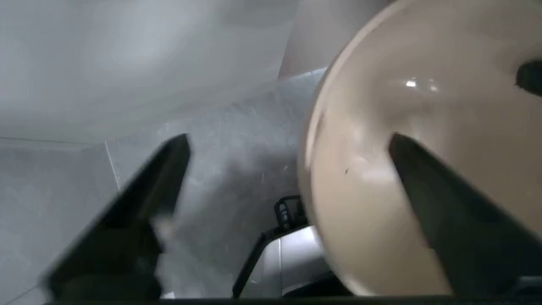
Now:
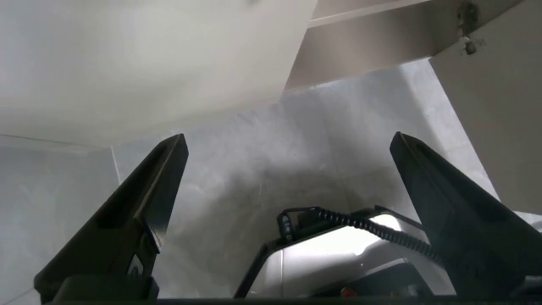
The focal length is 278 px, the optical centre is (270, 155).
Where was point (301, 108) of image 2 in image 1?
[296, 96]
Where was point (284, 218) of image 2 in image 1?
[282, 206]
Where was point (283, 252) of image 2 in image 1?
[281, 241]
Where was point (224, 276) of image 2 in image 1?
[227, 267]
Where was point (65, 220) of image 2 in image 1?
[61, 218]
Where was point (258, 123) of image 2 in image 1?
[254, 112]
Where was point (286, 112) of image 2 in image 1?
[281, 100]
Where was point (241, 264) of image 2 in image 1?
[243, 255]
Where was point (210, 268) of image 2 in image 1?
[212, 260]
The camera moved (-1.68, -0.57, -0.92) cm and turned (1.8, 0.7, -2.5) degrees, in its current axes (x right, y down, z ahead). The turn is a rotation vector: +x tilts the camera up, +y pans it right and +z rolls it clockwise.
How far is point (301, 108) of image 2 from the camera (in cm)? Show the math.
In image 1: (296, 96)
Lens distortion: small
With the camera's turn undone = (296, 96) rotated by (-1.8, -0.7, 2.5) degrees = (295, 106)
Parallax in x = 295 − 301 = -6 px, too small to triangulate
Depth ≈ 75.2 cm
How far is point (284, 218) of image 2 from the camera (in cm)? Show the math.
In image 1: (282, 206)
Lens distortion: small
With the camera's turn undone = (282, 206) rotated by (-1.8, -0.7, 2.5) degrees = (276, 215)
Parallax in x = 276 − 284 = -8 px, too small to triangulate
Depth ≈ 52.7 cm
